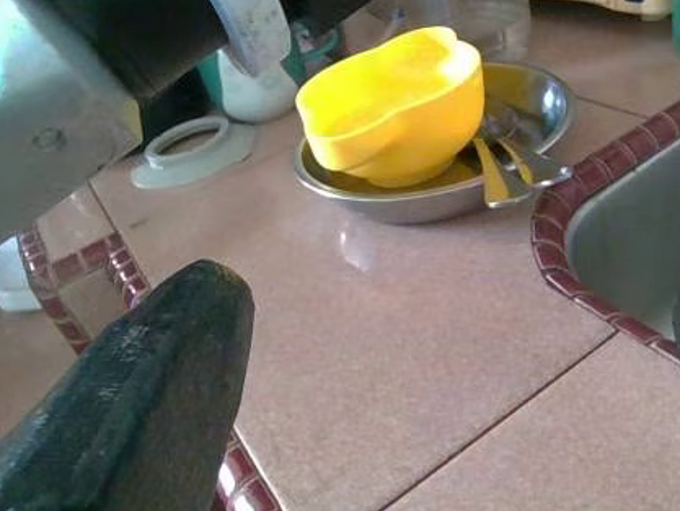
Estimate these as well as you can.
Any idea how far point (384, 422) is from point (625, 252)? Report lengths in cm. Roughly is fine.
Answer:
Around 20 centimetres.
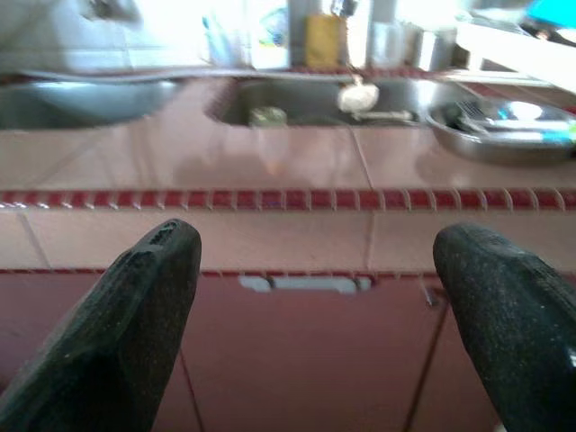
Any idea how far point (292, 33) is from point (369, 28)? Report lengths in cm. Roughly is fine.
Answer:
Around 15 centimetres.
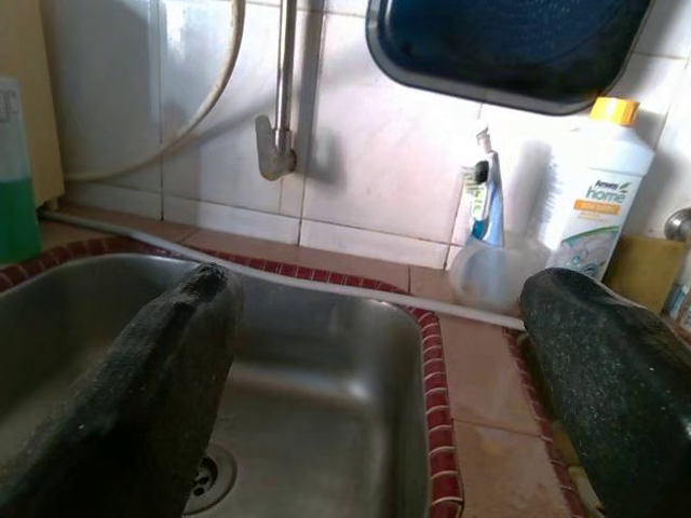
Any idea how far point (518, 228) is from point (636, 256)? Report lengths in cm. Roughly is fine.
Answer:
Around 13 centimetres.
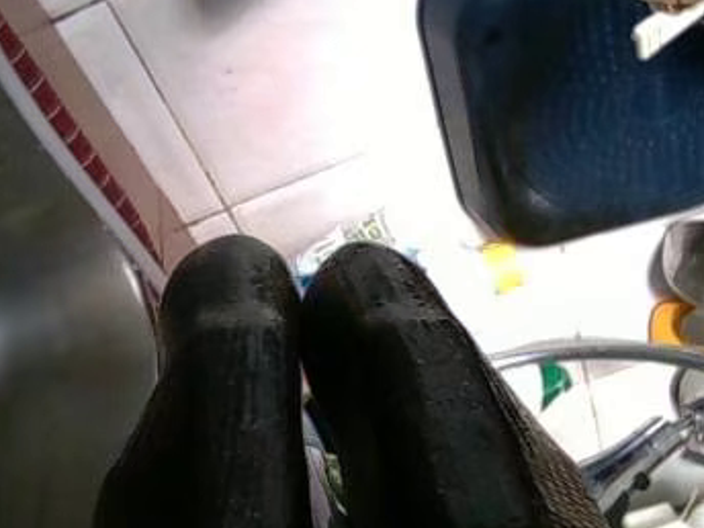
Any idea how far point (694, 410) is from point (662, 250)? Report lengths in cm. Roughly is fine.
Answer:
Around 16 centimetres.
